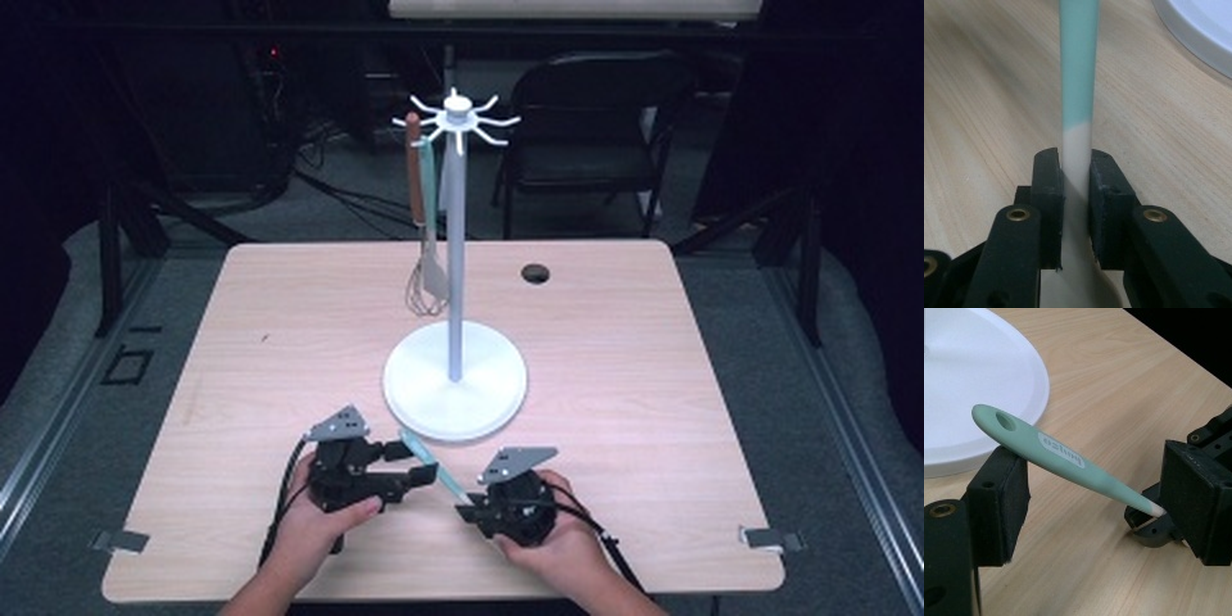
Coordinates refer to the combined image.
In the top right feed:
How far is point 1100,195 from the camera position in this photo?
0.074 metres

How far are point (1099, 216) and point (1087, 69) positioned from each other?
38 mm

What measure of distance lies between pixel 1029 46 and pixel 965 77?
42 millimetres

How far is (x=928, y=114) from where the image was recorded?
0.144 m

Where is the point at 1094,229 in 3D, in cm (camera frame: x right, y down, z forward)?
(0.4, 2.1, 8.0)

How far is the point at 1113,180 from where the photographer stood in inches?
3.05

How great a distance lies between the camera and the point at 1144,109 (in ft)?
0.451

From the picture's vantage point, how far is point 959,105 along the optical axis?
0.146 meters

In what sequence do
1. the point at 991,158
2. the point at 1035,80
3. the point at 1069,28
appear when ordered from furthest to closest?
the point at 1035,80 > the point at 991,158 > the point at 1069,28

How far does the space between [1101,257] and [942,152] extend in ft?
0.321

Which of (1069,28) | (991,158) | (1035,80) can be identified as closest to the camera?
(1069,28)

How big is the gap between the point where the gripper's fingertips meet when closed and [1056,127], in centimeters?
3.1

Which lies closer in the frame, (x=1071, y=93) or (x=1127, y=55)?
(x=1071, y=93)

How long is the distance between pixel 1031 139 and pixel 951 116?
4.8 centimetres

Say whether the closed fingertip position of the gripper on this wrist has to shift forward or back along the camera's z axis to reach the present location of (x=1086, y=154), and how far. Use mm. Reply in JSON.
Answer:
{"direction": "back", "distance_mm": 32}

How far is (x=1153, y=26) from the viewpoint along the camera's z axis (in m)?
0.163

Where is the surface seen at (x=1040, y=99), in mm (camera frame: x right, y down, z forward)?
(-20, -28, 144)

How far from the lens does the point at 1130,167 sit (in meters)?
0.124

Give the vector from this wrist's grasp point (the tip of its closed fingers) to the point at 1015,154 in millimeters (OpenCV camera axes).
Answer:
(-26, -6, 17)

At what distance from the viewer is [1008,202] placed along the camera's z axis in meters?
0.120

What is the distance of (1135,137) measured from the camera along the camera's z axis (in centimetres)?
13.1

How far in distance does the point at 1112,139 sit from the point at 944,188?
0.081 meters

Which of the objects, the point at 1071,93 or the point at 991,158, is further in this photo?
the point at 991,158

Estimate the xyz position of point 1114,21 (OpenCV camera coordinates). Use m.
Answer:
(0.021, -0.078, 0.167)

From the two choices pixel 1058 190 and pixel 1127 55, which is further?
pixel 1127 55

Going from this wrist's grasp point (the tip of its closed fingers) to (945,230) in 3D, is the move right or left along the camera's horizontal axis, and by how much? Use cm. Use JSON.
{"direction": "left", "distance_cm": 5.4}

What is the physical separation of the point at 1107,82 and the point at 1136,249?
0.100m
